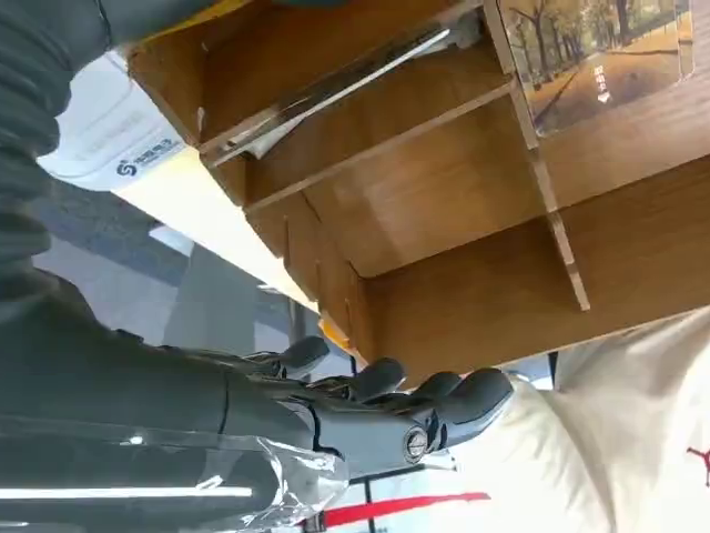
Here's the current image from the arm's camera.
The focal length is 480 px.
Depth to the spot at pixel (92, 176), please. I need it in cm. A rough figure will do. 24 centimetres
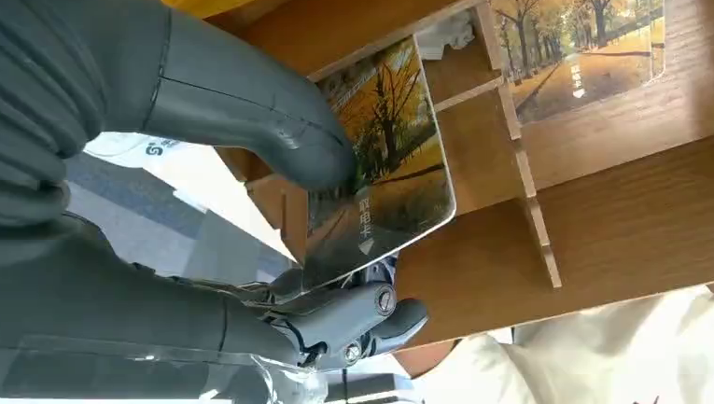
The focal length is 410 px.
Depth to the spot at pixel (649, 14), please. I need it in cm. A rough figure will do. 16 centimetres
